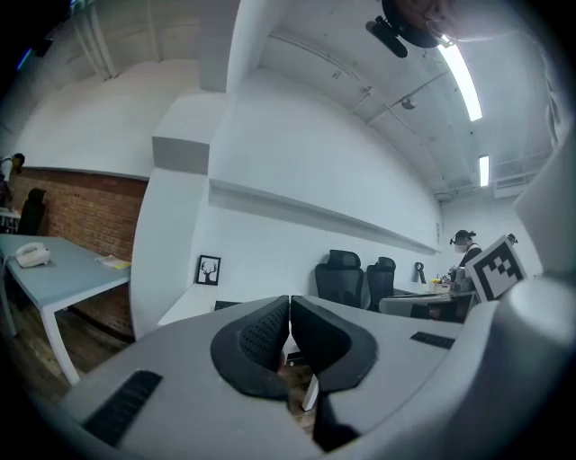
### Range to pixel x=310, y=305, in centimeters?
8.9 cm

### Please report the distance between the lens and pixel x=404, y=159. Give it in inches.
77.2 in

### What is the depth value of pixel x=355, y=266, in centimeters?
120.3 cm

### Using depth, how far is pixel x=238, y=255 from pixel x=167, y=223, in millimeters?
534 mm

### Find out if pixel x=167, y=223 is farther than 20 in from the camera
Yes

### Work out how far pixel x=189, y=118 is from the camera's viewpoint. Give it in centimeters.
60.4 cm

